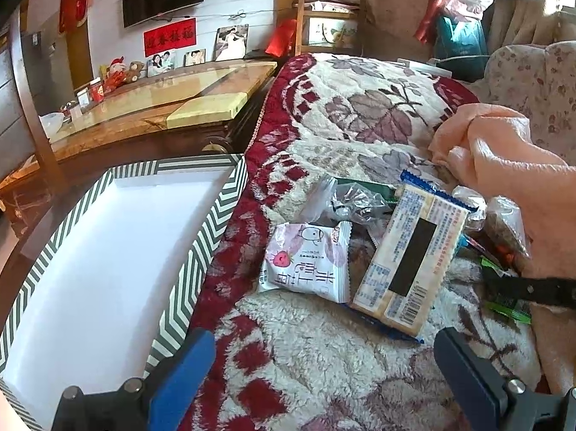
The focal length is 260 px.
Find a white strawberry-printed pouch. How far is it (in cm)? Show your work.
Position in the image: (304, 262)
Edge pixels: (264, 262), (347, 262)
Size in pixels = 347 - 264 = 83 px
True size ≈ 6.5 cm
Distance from the camera = focal length × true size / size in pixels = 260 × 6.5 / 83 = 20.4 cm
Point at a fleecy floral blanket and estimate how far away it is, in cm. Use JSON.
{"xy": [328, 386], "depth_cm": 16.4}
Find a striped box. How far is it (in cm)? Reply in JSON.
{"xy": [106, 258], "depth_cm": 20.6}
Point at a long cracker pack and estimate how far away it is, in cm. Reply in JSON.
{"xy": [408, 258], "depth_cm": 18.5}
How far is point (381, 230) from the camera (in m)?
0.252
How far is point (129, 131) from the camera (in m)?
0.450
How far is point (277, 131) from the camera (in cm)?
44.0
